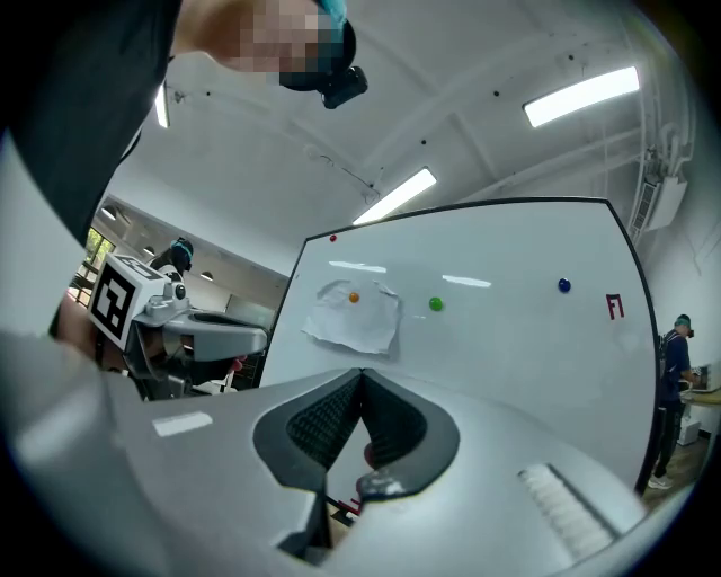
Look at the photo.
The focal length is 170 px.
What's the distance to point (425, 214) from the camera position, in centimeters?
Answer: About 50.3 cm
distance point (288, 264) and point (442, 272)
Use centimeters.
Answer: About 312.3 cm
I want to know how far point (255, 296) is from point (345, 207). Use centimeters.
Answer: About 437.2 cm
